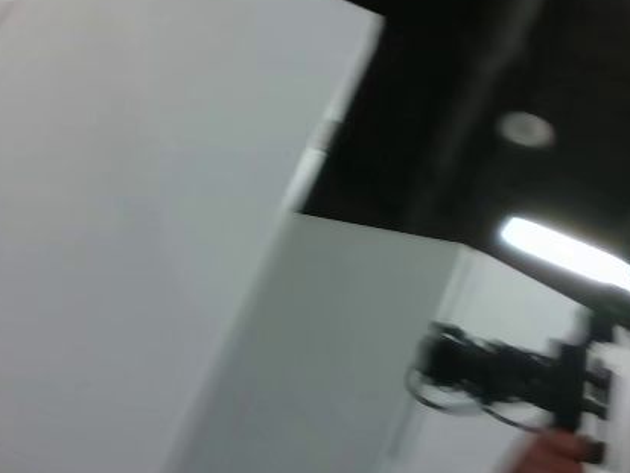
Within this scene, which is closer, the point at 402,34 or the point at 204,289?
the point at 204,289

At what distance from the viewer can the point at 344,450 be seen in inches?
59.02

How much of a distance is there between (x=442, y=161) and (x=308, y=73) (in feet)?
11.119

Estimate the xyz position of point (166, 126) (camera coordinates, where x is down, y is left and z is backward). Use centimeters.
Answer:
(-12.5, 16.8, -104.8)

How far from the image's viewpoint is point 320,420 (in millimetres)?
1537

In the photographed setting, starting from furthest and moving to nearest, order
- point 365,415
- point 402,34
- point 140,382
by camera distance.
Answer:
point 402,34 > point 365,415 > point 140,382

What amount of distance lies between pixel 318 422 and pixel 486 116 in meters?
2.766

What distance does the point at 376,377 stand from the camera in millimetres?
1574

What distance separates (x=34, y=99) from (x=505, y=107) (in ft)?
10.683

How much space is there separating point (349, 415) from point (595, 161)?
3046mm

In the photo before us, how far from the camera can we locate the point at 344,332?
1640 mm

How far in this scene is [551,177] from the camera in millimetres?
4372

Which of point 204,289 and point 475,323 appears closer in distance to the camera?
point 204,289

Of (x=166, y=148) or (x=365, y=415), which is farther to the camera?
(x=365, y=415)

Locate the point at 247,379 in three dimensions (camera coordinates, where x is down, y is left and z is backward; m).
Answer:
(0.250, 0.118, -1.603)

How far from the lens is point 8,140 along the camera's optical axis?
1.003m

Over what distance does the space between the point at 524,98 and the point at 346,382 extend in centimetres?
272.1

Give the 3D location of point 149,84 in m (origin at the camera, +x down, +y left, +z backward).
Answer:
(-0.176, 0.191, -1.069)

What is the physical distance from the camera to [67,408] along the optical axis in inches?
35.33

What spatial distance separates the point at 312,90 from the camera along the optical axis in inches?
43.38

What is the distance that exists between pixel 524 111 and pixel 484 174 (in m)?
0.429

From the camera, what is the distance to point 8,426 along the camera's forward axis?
2.886ft

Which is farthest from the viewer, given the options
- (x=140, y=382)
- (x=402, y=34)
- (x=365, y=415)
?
(x=402, y=34)
